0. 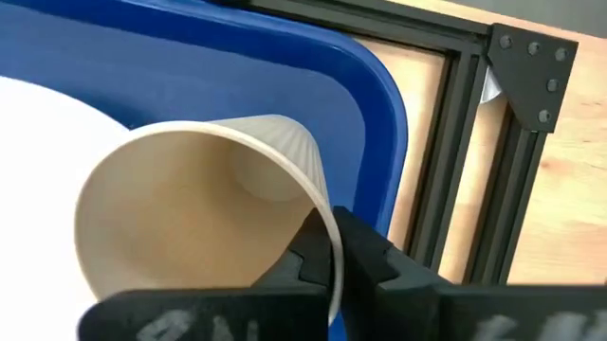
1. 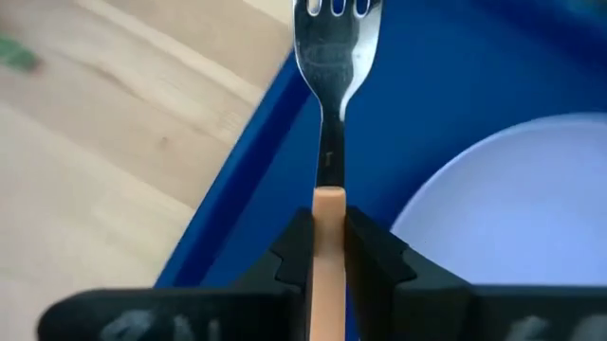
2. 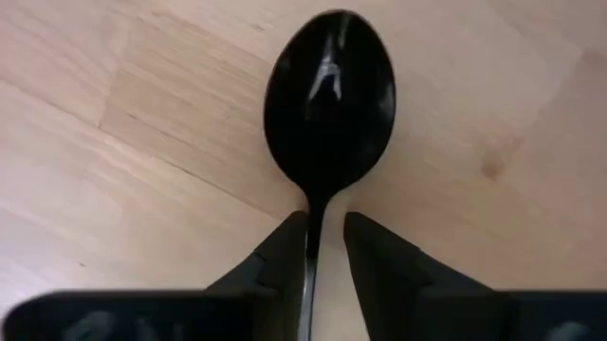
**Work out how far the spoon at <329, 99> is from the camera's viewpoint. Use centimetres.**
8.8 cm

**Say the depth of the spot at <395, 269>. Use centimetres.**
6.4 cm

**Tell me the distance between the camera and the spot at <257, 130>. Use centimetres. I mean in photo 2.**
11.0 cm

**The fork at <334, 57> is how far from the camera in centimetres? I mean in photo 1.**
11.2 cm

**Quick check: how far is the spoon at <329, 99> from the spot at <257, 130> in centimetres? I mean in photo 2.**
3.3 cm

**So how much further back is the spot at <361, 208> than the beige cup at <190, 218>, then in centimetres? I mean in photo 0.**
8.2 cm

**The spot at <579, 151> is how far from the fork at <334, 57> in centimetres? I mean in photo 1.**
18.6 cm

